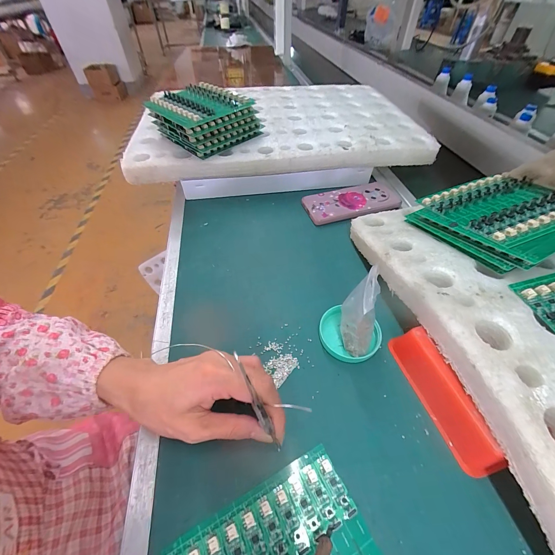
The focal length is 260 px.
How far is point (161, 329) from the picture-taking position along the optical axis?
307 mm

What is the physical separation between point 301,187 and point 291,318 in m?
0.276

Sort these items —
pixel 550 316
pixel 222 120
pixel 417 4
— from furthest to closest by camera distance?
pixel 417 4 > pixel 222 120 > pixel 550 316

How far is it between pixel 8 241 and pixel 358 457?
2181 millimetres

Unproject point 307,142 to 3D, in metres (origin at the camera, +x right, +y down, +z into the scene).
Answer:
(0.053, -0.237, 0.466)

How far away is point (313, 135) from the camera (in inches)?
18.97

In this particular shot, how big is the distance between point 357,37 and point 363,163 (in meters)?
1.418

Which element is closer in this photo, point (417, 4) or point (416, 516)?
point (416, 516)

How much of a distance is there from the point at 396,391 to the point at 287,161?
373 millimetres

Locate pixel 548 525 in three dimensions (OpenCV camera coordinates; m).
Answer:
(0.176, 0.161, 0.172)

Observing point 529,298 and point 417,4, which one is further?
point 417,4

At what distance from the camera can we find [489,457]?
20.2 cm

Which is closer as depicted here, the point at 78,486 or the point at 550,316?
the point at 550,316

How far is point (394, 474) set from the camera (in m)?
0.219

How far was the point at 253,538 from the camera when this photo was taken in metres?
0.193

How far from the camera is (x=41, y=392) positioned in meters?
0.216

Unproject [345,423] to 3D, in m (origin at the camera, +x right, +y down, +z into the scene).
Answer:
(0.063, 0.135, 0.245)

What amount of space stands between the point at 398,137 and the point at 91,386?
1.891 ft

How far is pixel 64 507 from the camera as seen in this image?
0.271 m

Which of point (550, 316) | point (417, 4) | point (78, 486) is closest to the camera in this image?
point (550, 316)

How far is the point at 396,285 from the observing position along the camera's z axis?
0.294m

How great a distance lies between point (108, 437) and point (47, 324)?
215 millimetres

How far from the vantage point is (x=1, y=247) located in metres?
1.549
